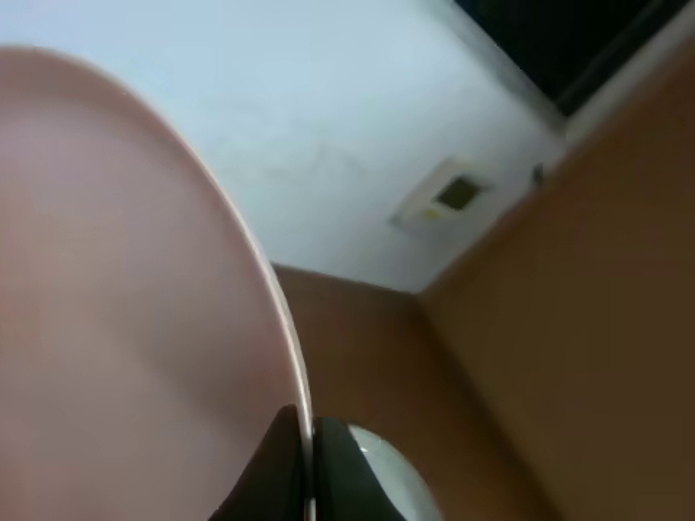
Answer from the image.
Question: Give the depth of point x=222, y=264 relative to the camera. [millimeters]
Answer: 105 mm, roughly.

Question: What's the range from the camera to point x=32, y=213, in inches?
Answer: Point x=32, y=213 sits about 4.8 in away.

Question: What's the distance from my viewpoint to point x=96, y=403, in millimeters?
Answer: 124 mm, roughly.

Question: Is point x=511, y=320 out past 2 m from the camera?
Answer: No

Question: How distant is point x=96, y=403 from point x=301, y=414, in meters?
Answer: About 0.071 m, straight-line.

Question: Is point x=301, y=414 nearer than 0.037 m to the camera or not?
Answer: No

